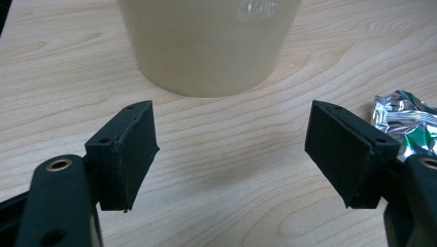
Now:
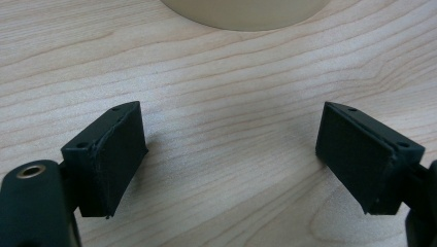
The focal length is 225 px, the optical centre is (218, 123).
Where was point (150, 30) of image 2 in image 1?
[135, 97]
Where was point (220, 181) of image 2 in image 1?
[177, 209]
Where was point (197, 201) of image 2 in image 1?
[158, 225]
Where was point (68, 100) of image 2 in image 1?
[68, 149]
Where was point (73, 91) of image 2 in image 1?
[72, 142]
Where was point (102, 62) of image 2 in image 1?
[96, 121]
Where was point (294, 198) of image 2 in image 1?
[231, 221]
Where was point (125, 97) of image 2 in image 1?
hidden
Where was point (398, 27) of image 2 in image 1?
[317, 94]
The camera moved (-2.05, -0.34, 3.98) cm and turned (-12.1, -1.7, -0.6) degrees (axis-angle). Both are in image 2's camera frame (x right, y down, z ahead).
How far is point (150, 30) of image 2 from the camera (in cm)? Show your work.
In image 1: (135, 97)
Lens distortion: small
Corrected for the turn = (135, 97) rotated by (12.1, 1.7, 0.6) degrees = (139, 47)
Shift in y = 47 - 30 = 17 px
Pixels from centre = 47 - 123 = -76 px
Depth = (focal length * move down - pixels from centre * move ahead) / shift = (225 * (-0.34) - (-76) * 3.98) / 17 = (-76.5 - (-302.48)) / 17 = 225.98 / 17 = 13.3 cm
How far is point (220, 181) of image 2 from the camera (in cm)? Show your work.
In image 1: (177, 209)
Lens distortion: small
Corrected for the turn = (177, 209) rotated by (12.1, 1.7, 0.6) degrees = (185, 157)
Shift in x = 185 - 220 = -35 px
Pixels from centre = 185 - 218 = -33 px
Depth = (focal length * move right - pixels from centre * move ahead) / shift = (225 * (-2.05) - (-33) * 3.98) / (-35) = (-461.25 - (-131.34)) / (-35) = -329.91 / (-35) = 9.4 cm
